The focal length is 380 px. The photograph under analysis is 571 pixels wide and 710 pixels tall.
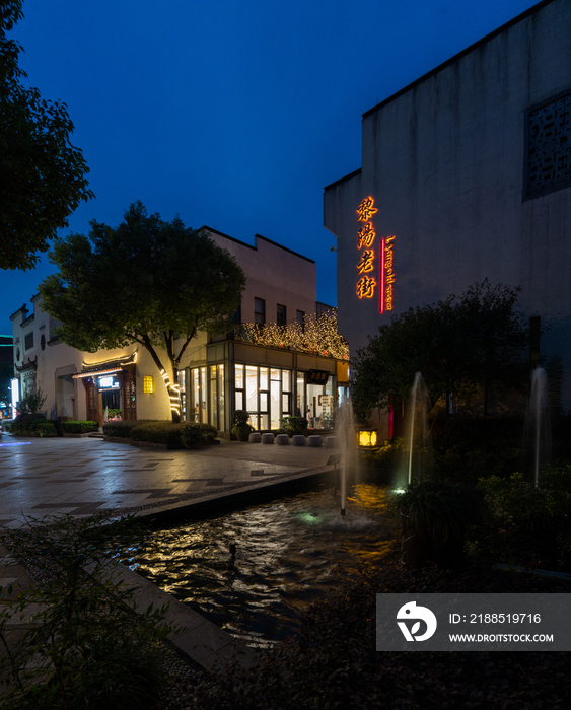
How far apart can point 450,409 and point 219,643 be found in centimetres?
1232

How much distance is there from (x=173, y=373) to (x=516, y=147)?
16.8 meters

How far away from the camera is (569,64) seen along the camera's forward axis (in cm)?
1127

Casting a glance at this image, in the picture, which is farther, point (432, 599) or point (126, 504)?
point (126, 504)

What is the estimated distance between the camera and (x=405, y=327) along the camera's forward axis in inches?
416

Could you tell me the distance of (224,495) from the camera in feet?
25.1

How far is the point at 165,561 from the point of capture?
5.16 m

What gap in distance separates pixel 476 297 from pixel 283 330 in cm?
1367

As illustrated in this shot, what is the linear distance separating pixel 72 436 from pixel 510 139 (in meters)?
29.0

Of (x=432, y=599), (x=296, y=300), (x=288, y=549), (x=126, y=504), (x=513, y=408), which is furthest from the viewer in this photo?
(x=296, y=300)

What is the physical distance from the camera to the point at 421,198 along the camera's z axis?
14695mm

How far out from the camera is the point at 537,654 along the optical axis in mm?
2357

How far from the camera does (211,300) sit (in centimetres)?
1786

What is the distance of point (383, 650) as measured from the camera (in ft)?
8.10

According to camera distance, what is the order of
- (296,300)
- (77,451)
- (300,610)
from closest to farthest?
(300,610) → (77,451) → (296,300)

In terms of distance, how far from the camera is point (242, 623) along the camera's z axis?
371cm

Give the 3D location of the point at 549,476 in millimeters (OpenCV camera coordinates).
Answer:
(3743, 1720, 5391)

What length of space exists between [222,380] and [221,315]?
11.4 ft

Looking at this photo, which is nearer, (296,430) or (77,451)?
(77,451)

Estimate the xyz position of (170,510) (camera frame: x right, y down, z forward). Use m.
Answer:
(-2.04, 2.77, 6.77)

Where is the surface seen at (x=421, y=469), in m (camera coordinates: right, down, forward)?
(3.50, 2.94, 9.77)

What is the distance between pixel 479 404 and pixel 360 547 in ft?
30.5

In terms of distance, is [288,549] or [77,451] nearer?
[288,549]
